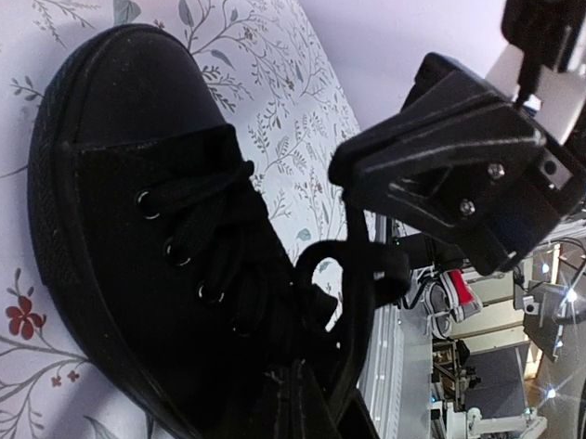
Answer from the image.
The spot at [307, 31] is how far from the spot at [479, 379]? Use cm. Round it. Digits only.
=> 368
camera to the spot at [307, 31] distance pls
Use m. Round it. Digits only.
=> 0.46
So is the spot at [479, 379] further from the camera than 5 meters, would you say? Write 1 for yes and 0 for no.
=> 0
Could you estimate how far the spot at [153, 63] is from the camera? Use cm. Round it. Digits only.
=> 9
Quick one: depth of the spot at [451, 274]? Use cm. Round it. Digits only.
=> 79
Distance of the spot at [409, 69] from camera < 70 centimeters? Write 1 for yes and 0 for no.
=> 1
